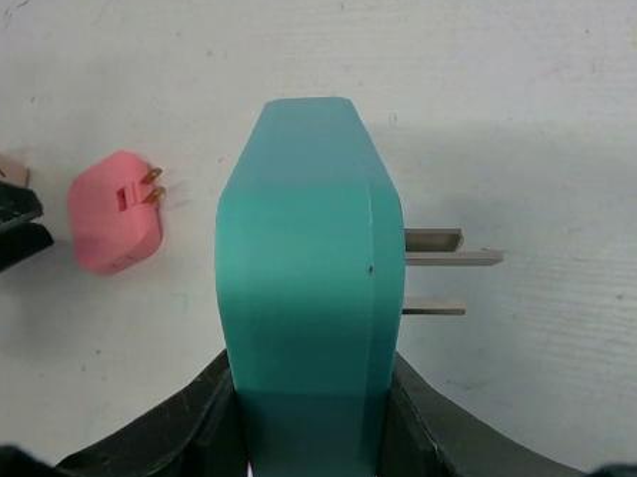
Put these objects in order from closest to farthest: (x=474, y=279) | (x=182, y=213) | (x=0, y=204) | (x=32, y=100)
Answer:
(x=474, y=279)
(x=0, y=204)
(x=182, y=213)
(x=32, y=100)

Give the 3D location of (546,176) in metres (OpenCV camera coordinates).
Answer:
(0.095, -0.026, 0.237)

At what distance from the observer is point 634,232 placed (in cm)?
21.7

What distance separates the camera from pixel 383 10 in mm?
295

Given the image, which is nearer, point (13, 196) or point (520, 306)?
point (520, 306)

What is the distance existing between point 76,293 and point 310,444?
27.6 cm

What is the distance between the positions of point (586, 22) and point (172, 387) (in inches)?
10.36

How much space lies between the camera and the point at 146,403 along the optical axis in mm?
301

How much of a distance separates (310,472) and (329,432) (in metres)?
0.017

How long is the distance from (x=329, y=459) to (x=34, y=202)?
8.50 inches

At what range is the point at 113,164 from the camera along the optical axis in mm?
336

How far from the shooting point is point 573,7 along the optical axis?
251mm

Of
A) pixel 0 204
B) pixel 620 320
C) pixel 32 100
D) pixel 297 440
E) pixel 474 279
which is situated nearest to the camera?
pixel 297 440

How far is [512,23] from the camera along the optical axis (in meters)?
0.262

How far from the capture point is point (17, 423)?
34.2 cm

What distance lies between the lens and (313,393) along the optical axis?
0.335ft

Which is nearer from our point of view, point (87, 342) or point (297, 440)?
point (297, 440)

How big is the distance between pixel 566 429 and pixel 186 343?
0.623ft

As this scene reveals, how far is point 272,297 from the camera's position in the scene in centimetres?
8.9

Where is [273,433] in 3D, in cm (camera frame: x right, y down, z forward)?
(-0.9, 3.9, 11.0)

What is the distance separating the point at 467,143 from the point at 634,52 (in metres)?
0.074

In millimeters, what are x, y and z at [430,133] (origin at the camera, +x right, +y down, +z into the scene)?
(52, -48, 266)

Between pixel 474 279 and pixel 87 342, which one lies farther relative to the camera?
pixel 87 342
